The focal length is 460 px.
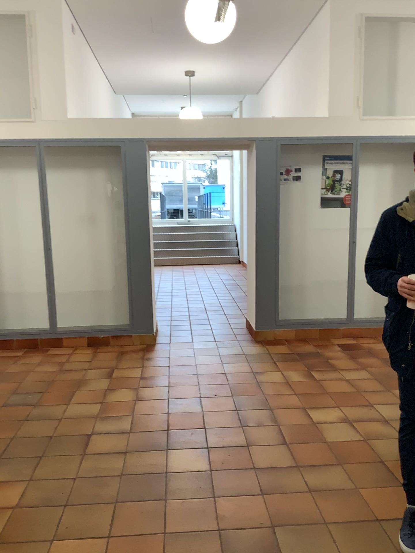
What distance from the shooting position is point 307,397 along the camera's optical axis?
140 inches

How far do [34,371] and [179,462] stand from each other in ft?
6.73

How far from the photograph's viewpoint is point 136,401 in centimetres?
353

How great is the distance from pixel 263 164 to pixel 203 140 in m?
0.70

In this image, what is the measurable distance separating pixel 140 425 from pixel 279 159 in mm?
3119

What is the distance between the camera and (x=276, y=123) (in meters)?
4.89

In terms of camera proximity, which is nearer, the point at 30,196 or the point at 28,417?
the point at 28,417

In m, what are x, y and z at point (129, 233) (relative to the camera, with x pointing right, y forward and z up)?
(-0.82, 4.88, 0.39)

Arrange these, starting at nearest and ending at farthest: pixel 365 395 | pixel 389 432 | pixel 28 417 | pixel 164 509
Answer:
pixel 164 509 < pixel 389 432 < pixel 28 417 < pixel 365 395

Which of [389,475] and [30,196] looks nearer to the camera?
[389,475]

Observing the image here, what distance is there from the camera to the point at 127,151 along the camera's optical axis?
478 cm

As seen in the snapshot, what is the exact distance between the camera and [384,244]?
2266 mm

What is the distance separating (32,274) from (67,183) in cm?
105

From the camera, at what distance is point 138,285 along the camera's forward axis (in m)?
4.96

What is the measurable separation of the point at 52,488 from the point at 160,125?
3531 millimetres

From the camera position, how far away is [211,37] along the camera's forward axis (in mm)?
3330

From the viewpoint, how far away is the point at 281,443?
2.89 m

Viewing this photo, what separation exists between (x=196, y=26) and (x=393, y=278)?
7.51 feet

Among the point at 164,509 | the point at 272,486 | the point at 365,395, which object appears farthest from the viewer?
the point at 365,395

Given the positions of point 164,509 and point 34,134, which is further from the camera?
point 34,134

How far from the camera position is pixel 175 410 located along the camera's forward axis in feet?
11.1

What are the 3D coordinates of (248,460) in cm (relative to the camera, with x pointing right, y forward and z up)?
(25, 270, -112)

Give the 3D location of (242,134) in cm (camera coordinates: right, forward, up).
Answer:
(37, 483, 144)
